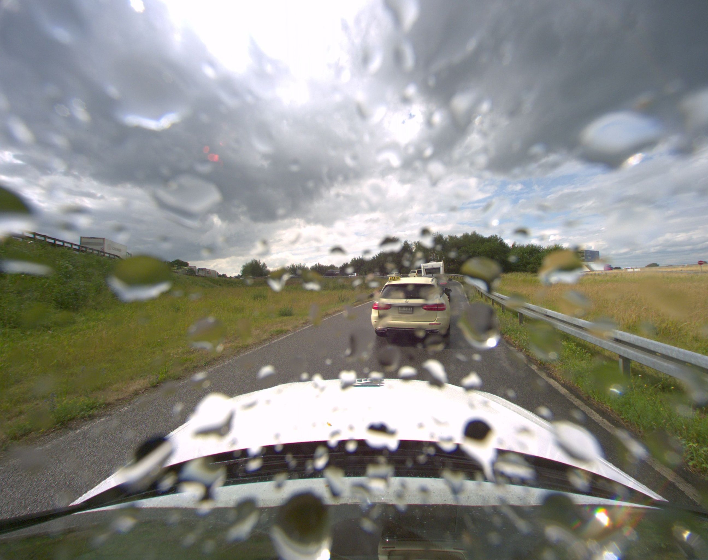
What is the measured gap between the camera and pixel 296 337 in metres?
6.86

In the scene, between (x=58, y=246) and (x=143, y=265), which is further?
(x=143, y=265)

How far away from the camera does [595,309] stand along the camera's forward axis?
31.5 feet

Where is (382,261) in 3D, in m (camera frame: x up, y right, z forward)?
(5.06, 7.04, 79.75)

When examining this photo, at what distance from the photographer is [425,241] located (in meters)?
70.9

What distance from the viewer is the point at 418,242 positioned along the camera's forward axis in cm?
7709

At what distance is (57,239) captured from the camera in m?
26.0

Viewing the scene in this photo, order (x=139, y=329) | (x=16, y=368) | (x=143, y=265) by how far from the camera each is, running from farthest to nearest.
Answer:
1. (x=143, y=265)
2. (x=139, y=329)
3. (x=16, y=368)

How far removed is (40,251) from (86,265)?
3670 millimetres

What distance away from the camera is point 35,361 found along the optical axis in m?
5.64

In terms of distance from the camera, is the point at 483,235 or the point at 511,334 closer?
the point at 511,334

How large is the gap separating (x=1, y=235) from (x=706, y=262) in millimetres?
86698

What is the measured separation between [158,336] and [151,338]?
1.03 feet

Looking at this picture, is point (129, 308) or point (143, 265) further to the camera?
point (143, 265)

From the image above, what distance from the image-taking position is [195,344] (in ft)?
22.0

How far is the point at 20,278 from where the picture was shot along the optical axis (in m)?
10.9

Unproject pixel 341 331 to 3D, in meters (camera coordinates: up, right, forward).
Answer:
(-1.46, -0.47, 7.37)

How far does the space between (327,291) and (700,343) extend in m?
21.9

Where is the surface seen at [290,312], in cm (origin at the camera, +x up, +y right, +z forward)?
(-152, -305, 1184)

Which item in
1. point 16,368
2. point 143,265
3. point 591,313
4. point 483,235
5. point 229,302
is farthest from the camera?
point 483,235

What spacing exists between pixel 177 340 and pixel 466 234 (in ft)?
252

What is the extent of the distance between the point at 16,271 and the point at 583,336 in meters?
19.1

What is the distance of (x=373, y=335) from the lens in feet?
19.2
